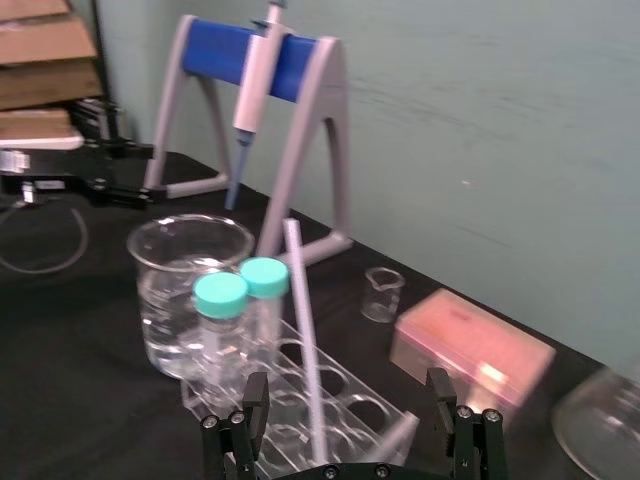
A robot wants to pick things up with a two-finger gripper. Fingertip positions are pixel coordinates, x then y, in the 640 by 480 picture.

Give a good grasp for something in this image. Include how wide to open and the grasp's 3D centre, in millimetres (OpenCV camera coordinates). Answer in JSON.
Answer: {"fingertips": [[354, 292], [406, 306]], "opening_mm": 60, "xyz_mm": [63, 60, 445]}

